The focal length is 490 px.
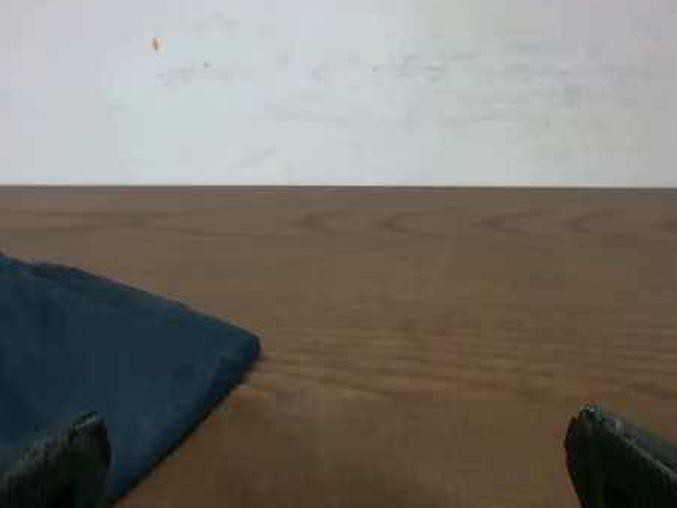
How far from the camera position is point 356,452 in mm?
281

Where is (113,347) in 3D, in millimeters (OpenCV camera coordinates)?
(-140, 58, 303)

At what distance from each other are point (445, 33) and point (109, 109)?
0.395m

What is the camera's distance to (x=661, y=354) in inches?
13.87

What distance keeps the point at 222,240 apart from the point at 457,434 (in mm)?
306

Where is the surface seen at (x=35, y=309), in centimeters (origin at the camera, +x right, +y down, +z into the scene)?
(-20.2, 3.7, 32.4)

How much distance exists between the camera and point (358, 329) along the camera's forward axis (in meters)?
0.377

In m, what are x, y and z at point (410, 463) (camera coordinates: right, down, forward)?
(0.041, 0.119, 0.276)

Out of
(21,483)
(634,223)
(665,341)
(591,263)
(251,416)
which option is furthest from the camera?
(634,223)

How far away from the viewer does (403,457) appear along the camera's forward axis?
278 mm

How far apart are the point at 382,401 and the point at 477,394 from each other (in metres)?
0.064

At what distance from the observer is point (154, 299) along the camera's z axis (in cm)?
34.5

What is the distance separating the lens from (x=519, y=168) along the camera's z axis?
23.77 inches

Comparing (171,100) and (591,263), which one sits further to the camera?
(171,100)

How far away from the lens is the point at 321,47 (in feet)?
1.768

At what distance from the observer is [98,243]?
0.492 metres

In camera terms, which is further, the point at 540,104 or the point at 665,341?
the point at 540,104

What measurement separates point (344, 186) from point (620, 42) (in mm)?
344

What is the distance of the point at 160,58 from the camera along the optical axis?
0.549m

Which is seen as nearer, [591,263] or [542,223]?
[591,263]

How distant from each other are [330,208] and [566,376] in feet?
1.024

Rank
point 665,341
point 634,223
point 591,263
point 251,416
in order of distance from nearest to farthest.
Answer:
point 251,416, point 665,341, point 591,263, point 634,223

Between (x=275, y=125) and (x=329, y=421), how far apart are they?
0.388 metres
